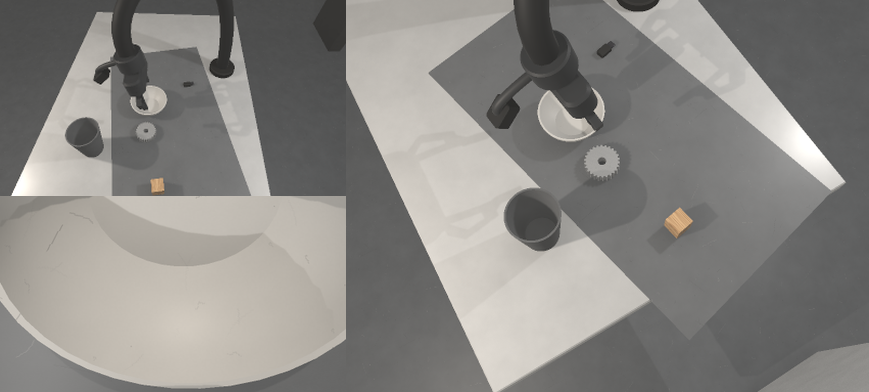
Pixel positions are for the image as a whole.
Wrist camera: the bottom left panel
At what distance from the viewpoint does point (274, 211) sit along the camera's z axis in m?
0.182

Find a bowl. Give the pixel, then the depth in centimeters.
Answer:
[194,224], 18.6 centimeters

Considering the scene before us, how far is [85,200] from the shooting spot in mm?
178

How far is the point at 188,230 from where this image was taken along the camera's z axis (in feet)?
0.616

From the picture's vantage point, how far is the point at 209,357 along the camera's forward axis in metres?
0.197
